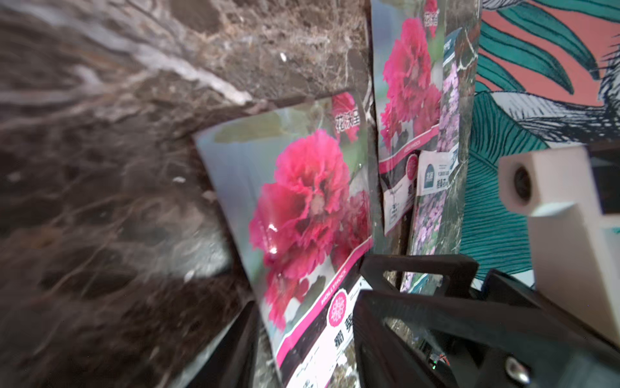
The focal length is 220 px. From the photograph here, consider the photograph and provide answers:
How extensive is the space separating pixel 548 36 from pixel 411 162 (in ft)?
1.37

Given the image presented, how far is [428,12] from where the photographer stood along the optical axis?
181 mm

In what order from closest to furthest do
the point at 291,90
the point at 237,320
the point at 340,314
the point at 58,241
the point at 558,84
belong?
the point at 58,241 < the point at 237,320 < the point at 291,90 < the point at 340,314 < the point at 558,84

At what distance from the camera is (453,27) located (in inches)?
10.74

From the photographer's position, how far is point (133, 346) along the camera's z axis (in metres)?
0.07

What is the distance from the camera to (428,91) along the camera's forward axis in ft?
0.66

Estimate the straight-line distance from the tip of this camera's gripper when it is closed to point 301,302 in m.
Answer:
0.02

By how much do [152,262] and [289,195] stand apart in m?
0.06

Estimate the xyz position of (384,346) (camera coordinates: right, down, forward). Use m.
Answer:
(0.025, 0.046, 0.067)

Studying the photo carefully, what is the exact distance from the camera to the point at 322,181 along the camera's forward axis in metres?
0.12

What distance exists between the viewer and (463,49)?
31.8cm

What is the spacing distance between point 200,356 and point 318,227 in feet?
0.24

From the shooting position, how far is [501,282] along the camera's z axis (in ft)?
0.37

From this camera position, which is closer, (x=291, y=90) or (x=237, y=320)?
(x=237, y=320)

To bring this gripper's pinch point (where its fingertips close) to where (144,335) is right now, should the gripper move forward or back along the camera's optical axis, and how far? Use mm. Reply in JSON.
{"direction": "back", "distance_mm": 24}

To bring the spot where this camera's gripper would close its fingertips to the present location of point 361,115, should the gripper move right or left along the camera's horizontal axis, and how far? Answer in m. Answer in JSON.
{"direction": "right", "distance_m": 0.038}

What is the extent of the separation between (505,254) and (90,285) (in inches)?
26.22

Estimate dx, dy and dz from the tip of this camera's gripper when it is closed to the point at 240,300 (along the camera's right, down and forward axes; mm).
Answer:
(-28, -4, 1)

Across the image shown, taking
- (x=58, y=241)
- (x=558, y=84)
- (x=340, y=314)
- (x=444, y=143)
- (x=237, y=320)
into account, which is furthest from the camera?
(x=558, y=84)

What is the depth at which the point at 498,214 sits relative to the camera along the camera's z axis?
47.4cm

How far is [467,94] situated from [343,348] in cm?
41.1

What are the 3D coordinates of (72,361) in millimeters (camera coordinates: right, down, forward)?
(-64, 45, 60)

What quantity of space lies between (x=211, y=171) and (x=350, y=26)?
11.6 centimetres

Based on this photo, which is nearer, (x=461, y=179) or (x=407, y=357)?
(x=407, y=357)

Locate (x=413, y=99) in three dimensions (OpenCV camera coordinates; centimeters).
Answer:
(9.3, -7.1, 18.5)

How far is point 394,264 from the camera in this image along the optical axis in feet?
0.47

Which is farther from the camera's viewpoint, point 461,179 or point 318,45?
point 461,179
